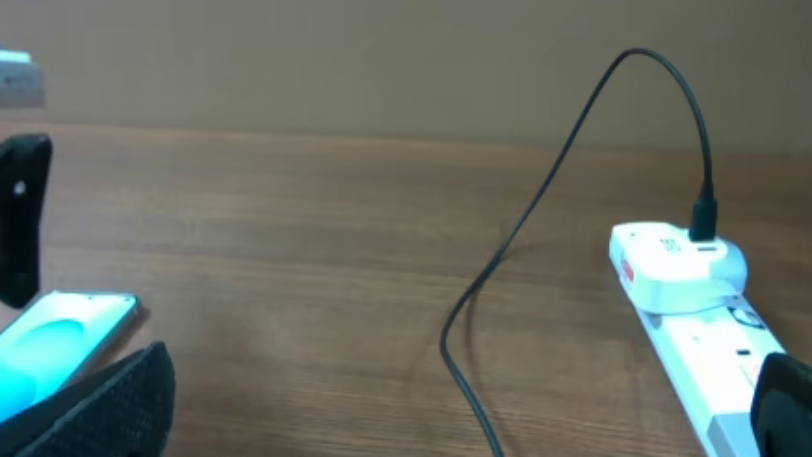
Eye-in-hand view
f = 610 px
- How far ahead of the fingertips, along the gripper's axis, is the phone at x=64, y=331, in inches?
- 8.5in
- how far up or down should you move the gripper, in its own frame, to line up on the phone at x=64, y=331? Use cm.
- down by 17.7cm
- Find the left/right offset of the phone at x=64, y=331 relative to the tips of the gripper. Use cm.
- left by 24.7cm
